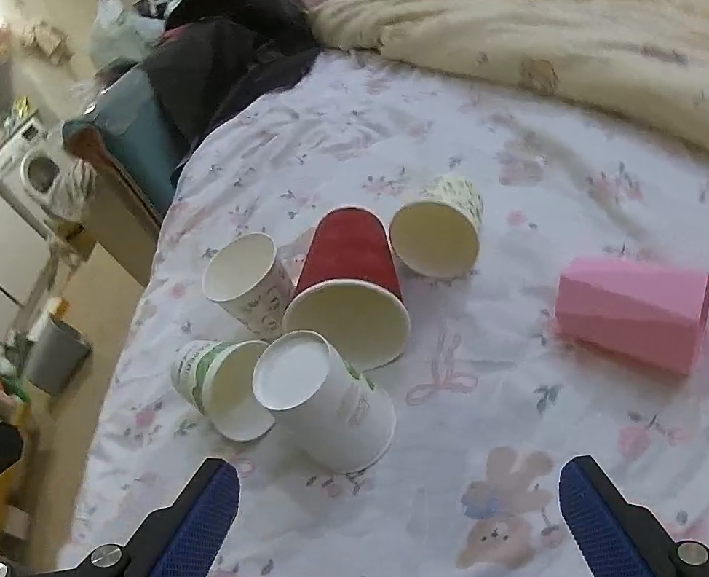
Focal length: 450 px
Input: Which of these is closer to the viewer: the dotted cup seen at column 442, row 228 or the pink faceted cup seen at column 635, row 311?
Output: pink faceted cup
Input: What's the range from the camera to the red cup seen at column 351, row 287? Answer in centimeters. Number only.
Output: 28.4
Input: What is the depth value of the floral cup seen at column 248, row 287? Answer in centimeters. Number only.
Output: 33.9
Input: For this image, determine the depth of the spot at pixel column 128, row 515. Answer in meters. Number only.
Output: 0.302
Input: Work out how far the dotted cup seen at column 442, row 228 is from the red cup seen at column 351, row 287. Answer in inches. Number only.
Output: 3.6
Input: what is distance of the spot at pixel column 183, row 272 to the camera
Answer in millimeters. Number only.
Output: 501
